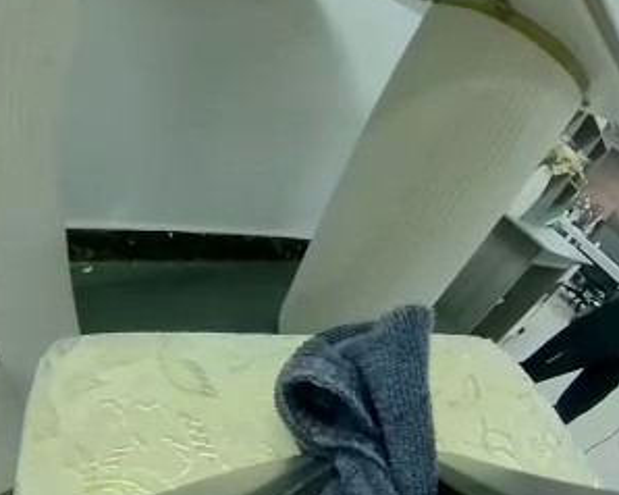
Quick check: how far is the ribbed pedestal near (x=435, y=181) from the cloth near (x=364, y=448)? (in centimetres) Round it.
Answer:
It comes to 40 cm.
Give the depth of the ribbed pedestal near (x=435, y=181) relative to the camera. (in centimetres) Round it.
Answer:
Estimated at 41 cm.
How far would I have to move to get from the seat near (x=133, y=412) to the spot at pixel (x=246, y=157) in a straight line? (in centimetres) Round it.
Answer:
Close to 71 cm.
